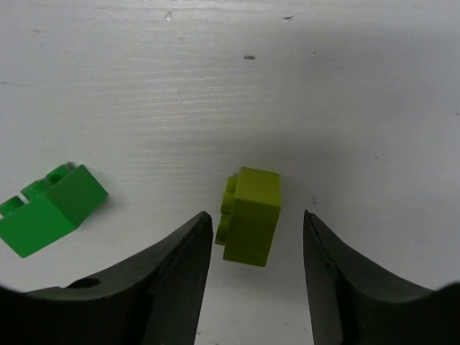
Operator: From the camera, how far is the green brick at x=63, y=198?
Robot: 145 mm.
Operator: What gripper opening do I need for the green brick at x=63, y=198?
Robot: 27 mm.
